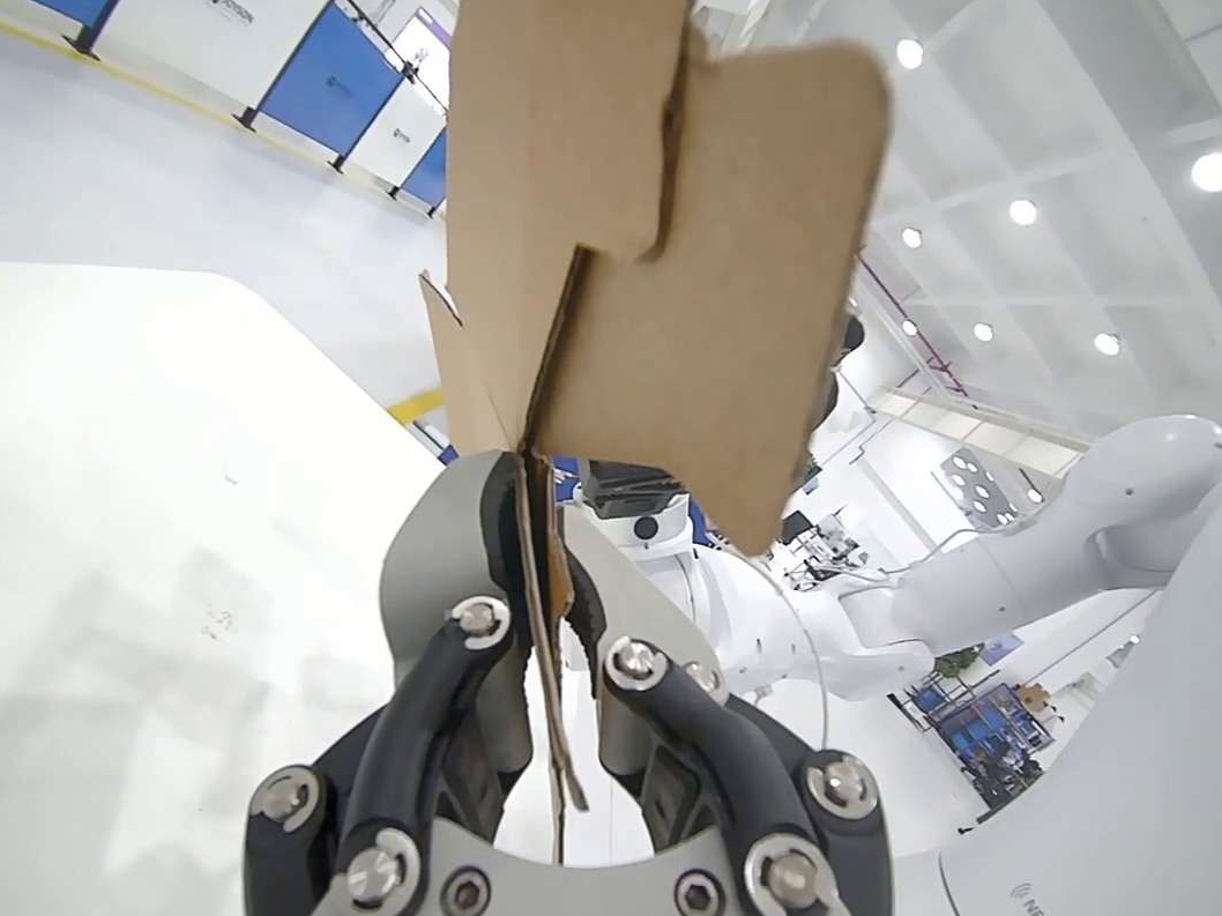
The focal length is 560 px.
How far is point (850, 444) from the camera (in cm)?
617.7
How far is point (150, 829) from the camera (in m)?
0.230
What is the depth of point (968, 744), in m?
5.645
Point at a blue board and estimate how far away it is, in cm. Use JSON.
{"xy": [335, 84], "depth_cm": 367.6}
